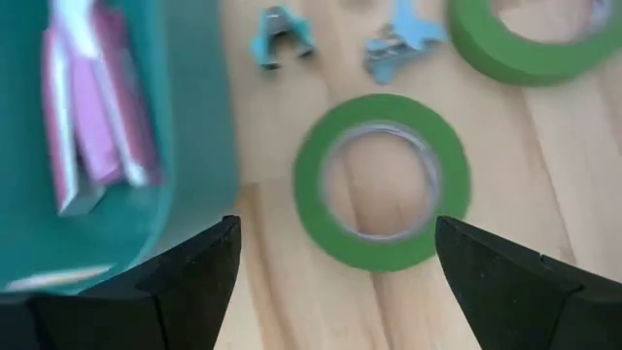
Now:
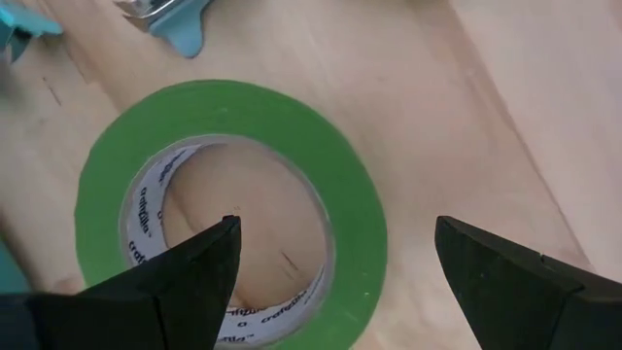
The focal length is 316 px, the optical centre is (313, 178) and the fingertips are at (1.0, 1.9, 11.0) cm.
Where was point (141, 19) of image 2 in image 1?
[366, 59]
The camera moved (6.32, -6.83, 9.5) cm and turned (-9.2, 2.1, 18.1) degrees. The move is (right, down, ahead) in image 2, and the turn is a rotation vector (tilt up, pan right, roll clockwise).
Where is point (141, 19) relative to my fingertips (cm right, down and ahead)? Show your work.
In image 1: (366, 59)
Lens distortion: small
Without the rotation = (366, 59) rotated by (9.2, -2.1, -18.1) degrees = (307, -12)
Disparity in x = 307 − 141 = 166 px
Pixels from centre = 307 − 313 = -6 px
Depth = (focal length × move right − pixels from centre × move ahead) / disparity = (316 × 6.32 − (-6) × 9.5) / 166 = (1997.12 − (-57)) / 166 = 2054.12 / 166 = 12.4 cm
Right of the camera ≈ -6.9 cm
Down from the camera ≈ -6.3 cm
From the fingertips = (right, down, depth) − fingertips = (-6.9, -6.3, 12.4) − (1.0, 1.9, 11.0) = (-7.9, -8.2, 1.4) cm
Between the fingers? no
